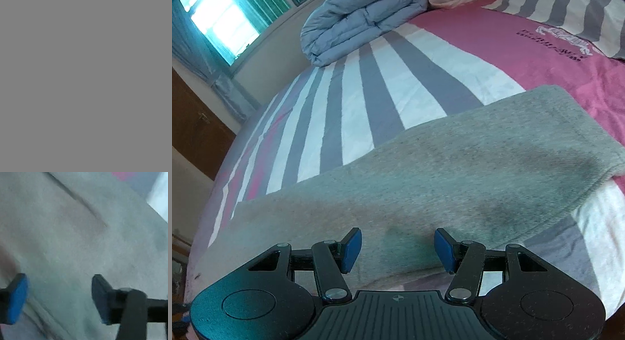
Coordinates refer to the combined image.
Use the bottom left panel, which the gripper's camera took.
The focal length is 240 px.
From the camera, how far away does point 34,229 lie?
20.3cm

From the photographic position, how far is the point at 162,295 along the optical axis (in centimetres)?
28.3

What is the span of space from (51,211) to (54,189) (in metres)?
0.025

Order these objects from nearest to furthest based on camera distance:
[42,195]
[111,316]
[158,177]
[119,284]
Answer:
[111,316] → [42,195] → [119,284] → [158,177]

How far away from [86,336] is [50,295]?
53 millimetres

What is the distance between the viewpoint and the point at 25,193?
0.202 m

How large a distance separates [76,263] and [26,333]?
80 millimetres

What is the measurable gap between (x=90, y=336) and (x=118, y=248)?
9.9cm

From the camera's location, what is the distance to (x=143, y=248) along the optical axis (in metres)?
0.278

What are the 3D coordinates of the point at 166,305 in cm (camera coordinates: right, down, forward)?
(3.6, 2.2, 9.7)

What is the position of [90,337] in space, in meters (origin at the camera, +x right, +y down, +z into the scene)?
(0.007, 0.076, 0.211)

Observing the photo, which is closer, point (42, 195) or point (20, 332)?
point (20, 332)

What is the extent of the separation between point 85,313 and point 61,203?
10.9 centimetres

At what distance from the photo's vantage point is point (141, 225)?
0.953 feet

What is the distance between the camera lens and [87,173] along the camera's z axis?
0.859 feet

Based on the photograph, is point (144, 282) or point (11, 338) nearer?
point (11, 338)

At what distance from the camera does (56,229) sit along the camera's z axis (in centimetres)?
21.8

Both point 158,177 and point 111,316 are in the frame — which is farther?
point 158,177

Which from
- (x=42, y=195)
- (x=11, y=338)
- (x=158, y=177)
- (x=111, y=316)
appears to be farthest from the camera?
(x=158, y=177)

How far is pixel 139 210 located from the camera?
0.990 feet

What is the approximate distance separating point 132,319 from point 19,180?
0.168m

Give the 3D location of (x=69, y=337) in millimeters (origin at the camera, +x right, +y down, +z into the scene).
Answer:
(-12, 72, 198)

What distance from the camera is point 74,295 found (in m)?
0.213
